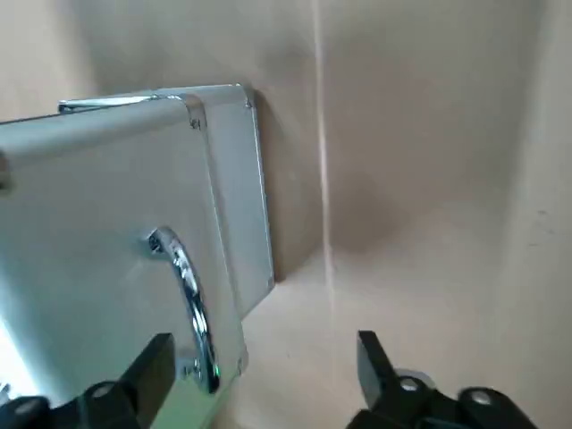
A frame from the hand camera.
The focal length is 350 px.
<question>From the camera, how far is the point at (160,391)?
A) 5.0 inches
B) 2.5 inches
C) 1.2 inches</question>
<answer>A</answer>
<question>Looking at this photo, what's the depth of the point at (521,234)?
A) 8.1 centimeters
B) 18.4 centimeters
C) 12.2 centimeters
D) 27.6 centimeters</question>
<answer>D</answer>
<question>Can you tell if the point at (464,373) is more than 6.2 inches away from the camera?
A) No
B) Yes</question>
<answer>B</answer>
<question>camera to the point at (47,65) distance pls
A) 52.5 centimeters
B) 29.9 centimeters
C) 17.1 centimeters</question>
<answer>A</answer>
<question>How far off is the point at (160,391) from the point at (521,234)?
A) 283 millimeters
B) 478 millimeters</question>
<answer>A</answer>
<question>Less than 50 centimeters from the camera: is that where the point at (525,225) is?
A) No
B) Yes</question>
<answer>B</answer>
